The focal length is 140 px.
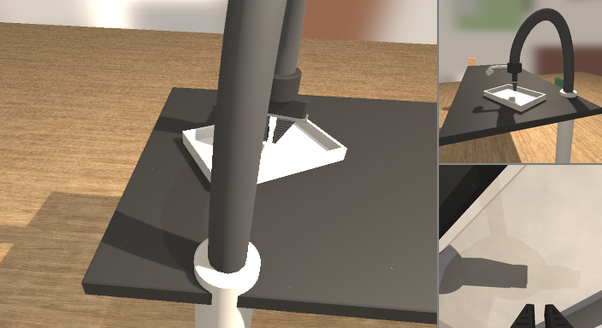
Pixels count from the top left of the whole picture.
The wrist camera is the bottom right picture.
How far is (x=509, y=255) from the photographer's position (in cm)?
14.4

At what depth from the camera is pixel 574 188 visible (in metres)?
0.112

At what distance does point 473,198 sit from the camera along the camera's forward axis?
12.3 centimetres

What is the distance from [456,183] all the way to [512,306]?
0.149m

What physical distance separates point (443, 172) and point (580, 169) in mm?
109

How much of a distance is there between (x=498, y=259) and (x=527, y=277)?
0.039m

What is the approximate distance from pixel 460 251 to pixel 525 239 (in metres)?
0.068

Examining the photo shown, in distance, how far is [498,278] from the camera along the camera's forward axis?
159 millimetres

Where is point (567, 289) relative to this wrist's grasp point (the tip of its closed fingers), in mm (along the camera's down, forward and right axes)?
(-11, 27, 37)

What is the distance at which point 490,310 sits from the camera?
0.184 metres

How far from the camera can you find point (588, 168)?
0.105 m

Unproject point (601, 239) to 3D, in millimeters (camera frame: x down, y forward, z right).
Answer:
(-7, 131, 78)

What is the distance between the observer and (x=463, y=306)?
0.183 metres

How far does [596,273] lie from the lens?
150 mm

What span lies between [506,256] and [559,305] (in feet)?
0.310

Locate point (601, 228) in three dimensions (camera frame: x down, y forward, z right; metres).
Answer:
(-0.016, 0.127, 0.075)

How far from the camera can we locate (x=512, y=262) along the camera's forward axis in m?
0.148

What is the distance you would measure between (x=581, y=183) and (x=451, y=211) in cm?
11.5

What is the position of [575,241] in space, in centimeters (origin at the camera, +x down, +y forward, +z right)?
(-0.4, 13.4, 5.3)
